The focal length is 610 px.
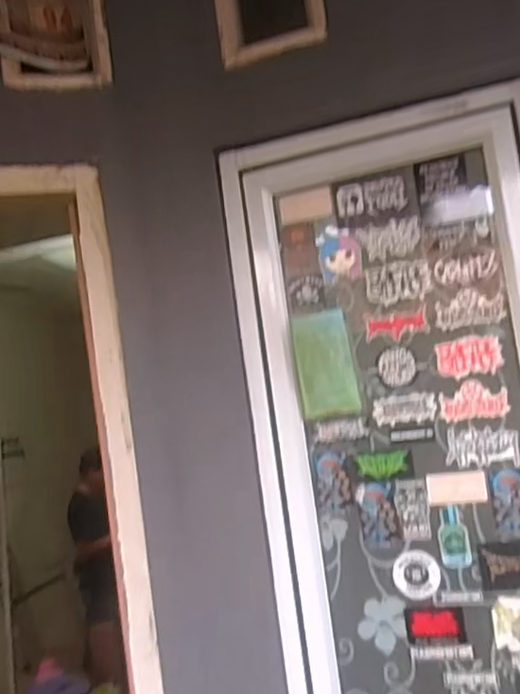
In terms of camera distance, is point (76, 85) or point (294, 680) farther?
point (76, 85)

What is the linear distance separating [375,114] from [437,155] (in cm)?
13.7

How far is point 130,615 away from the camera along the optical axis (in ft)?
3.234

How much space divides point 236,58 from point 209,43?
3.04 inches

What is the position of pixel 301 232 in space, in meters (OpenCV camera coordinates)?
(0.069, -0.191, 1.037)

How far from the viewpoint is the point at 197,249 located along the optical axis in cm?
105.9

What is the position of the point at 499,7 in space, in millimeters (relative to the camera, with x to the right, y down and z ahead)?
(369, -522, 973)

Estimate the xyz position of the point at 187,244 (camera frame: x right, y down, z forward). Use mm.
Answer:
(-125, -175, 1061)

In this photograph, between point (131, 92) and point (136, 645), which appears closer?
point (136, 645)

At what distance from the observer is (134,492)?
1021 millimetres

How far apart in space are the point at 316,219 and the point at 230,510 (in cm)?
50.6

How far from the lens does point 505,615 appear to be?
2.969 ft

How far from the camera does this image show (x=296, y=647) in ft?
3.163

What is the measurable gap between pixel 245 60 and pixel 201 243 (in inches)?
12.43

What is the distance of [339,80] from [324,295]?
1.194 feet

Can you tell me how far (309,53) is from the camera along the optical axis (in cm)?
104.8

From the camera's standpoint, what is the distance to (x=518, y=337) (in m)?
0.931

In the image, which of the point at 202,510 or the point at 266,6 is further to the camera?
the point at 266,6

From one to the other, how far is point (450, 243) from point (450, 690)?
694 mm

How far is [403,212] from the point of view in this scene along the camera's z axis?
99.6 centimetres

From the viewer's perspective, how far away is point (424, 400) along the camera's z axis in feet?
3.164
